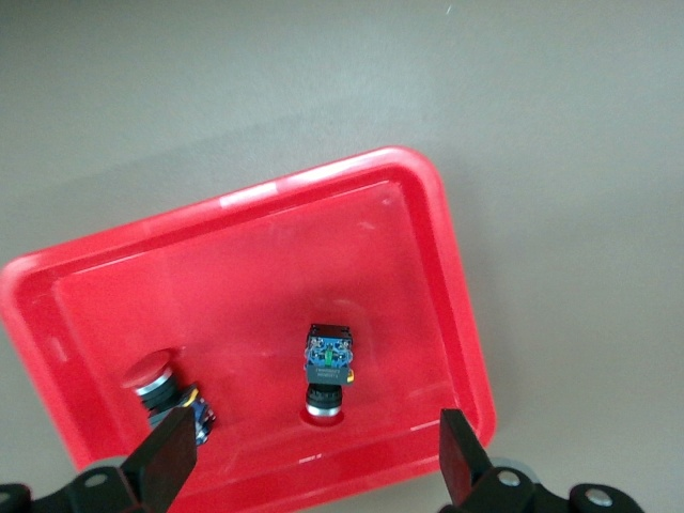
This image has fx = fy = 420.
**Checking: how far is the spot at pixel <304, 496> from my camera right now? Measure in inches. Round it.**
about 13 in

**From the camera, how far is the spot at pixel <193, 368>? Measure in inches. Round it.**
about 14 in

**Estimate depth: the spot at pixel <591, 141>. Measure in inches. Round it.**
about 13 in

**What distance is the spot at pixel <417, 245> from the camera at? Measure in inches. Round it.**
about 13 in

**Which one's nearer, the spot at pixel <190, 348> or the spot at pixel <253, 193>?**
the spot at pixel <253, 193>

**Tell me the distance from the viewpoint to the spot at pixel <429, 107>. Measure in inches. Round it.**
about 12 in

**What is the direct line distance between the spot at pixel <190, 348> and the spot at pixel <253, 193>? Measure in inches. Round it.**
about 6 in

